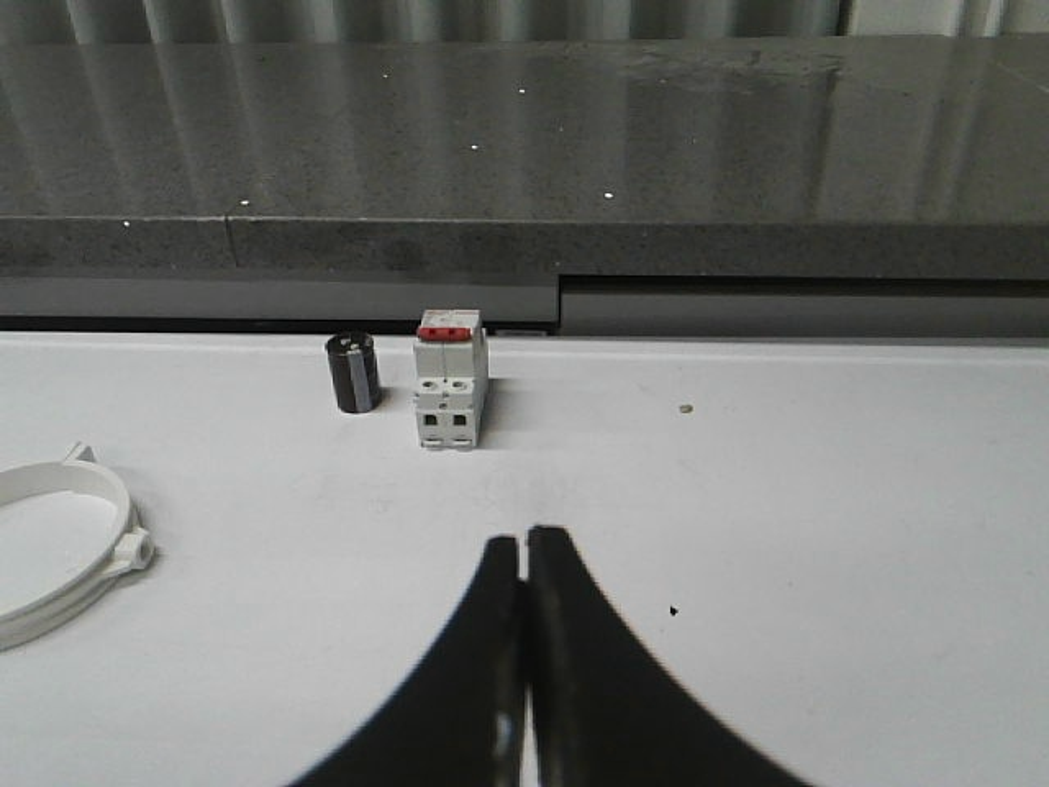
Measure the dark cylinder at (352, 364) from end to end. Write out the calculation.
True size: about 5.0 cm
Edges: (347, 334), (360, 411)
Apparent size = sqrt((360 - 347)^2 + (411 - 334)^2) = 78 px
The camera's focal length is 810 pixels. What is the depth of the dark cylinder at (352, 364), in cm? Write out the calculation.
Depth = focal length * true size / apparent size = 810 * 5.0 / 78 = 51.9 cm
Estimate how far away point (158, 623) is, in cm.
38.6
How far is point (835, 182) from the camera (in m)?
0.575
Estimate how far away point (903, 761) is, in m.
0.315
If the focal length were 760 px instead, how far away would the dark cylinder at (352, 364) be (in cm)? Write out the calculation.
Depth = focal length * true size / apparent size = 760 * 5.0 / 78 = 48.7 cm
